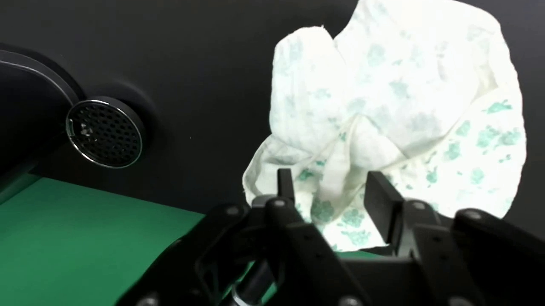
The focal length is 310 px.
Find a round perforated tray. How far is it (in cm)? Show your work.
Position in the image: (105, 132)
Edge pixels: (66, 118), (143, 144)
Size in the image = sqrt((143 - 66)^2 + (144 - 118)^2) = 81 px
Physical size ≈ 8.9 cm
Distance = focal length * physical size / size in the image = 310 * 8.9 / 81 = 34.1 cm
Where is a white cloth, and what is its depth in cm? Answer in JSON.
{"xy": [395, 98], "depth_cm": 17.7}
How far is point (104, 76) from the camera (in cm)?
36.2
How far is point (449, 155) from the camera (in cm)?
18.1
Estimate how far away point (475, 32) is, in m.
0.18
